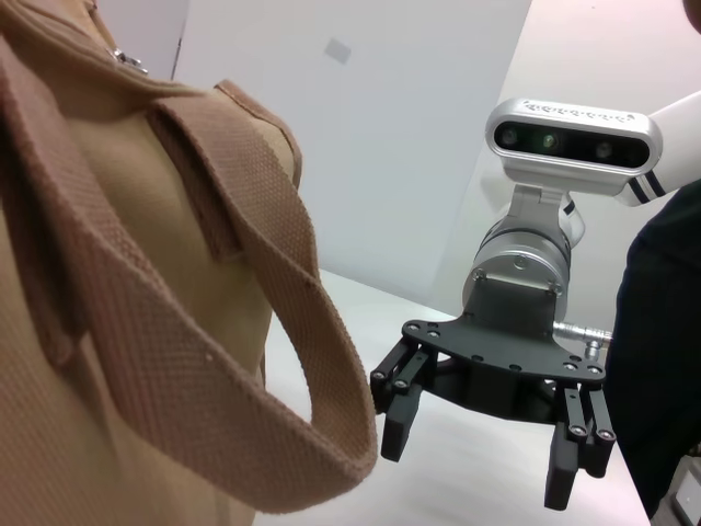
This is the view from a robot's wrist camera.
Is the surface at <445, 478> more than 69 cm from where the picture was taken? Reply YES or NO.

NO

